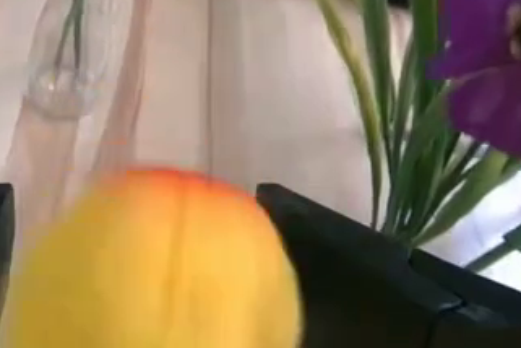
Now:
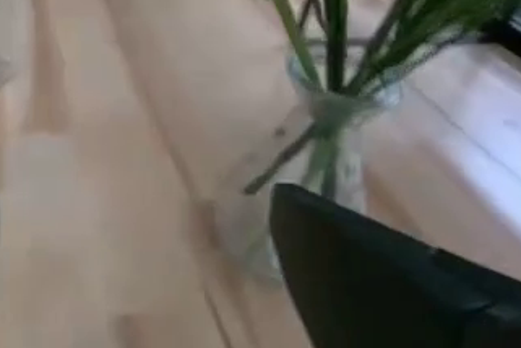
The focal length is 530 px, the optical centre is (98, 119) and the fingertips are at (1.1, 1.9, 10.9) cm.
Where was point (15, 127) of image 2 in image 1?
[81, 166]
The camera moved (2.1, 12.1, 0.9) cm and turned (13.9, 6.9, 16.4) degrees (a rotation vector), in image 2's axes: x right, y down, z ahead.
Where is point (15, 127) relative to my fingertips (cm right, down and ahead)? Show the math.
Match in image 1: (81, 166)
Lens distortion: small
With the camera's turn undone = (81, 166) rotated by (-13.9, -6.9, -16.4) degrees = (49, 313)
Parallax in y = 313 - 127 = 186 px
Pixels from centre = 313 - 119 = 194 px
Depth = (focal length * move down - pixels from centre * move ahead) / parallax = (530 * 12.1 - 194 * 0.9) / 186 = (6413 - 174.6) / 186 = 6238.4 / 186 = 33.5 cm
Right of the camera = (x - centre x) * depth / focal length = (15 - 98) * 33.5 / 530 = -5.2 cm
Down from the camera = (y - centre y) * depth / focal length = (127 - 119) * 33.5 / 530 = 0.5 cm
Offset = (right, down, depth) - fingertips = (-5.2, 0.5, 33.5) - (1.1, 1.9, 10.9) = (-6.3, -1.4, 22.6) cm
Between the fingers? no
